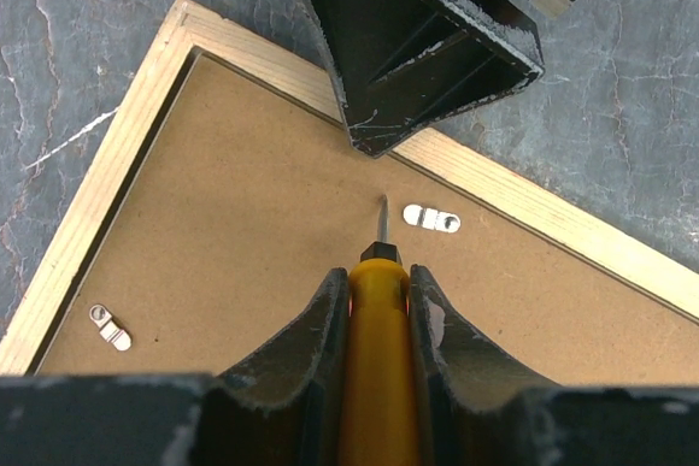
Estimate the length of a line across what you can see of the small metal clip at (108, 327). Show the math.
Physical size ≈ 2.3 cm
Opposite edges: (92, 308), (126, 348)
Apparent size = √((126 - 92)² + (348 - 308)²) = 52 px
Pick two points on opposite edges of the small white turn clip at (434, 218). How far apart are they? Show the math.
Physical size ≈ 2.4 cm
Opposite edges: (403, 212), (459, 224)
Apparent size = √((459 - 403)² + (224 - 212)²) = 57 px
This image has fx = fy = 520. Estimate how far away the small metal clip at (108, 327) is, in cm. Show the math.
Distance from the camera = focal length × physical size / apparent size = 520 × 2.3 / 52 = 23.0 cm
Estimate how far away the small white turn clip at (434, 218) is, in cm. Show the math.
Distance from the camera = focal length × physical size / apparent size = 520 × 2.4 / 57 = 21.9 cm
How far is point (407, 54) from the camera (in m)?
0.147
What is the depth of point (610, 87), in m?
0.216
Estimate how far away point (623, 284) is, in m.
0.218
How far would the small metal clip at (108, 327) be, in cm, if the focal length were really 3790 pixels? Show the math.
Distance from the camera = focal length × physical size / apparent size = 3790 × 2.3 / 52 = 167.6 cm
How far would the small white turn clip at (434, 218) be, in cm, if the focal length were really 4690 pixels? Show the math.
Distance from the camera = focal length × physical size / apparent size = 4690 × 2.4 / 57 = 197.5 cm
